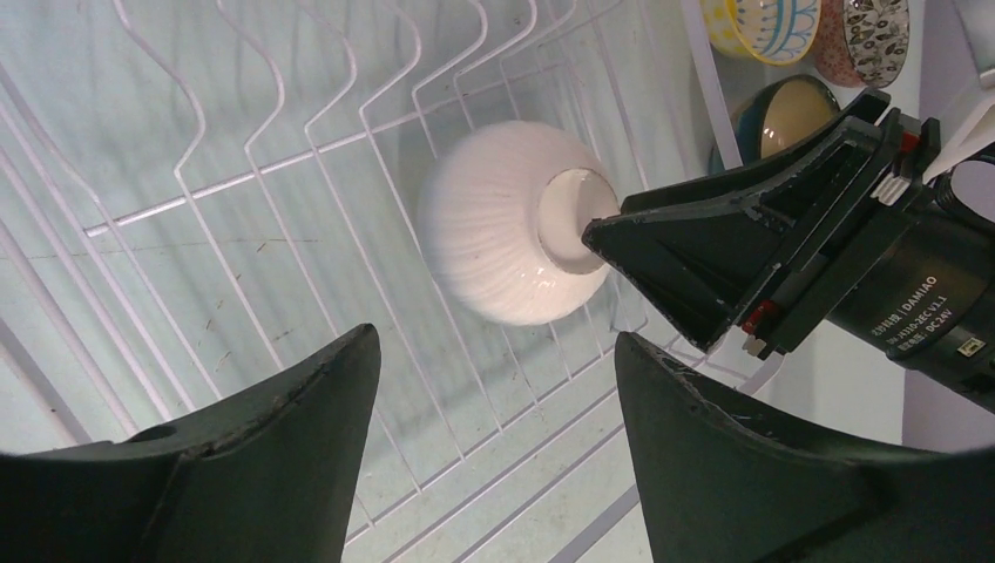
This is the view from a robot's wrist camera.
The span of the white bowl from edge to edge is 0.082 m.
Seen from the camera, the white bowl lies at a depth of 0.242 m.
